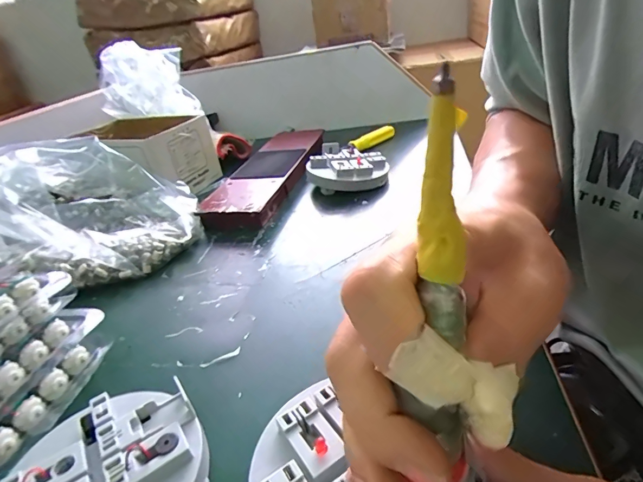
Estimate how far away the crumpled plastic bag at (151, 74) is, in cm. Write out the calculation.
Endpoints: (102, 107), (202, 107)
True span ~ 16.3 cm
Span in the image = 202 - 102 = 100 px
Focal length ~ 400 px
Distance = focal length * true span / span in the image = 400 * 16.3 / 100 = 65.2 cm
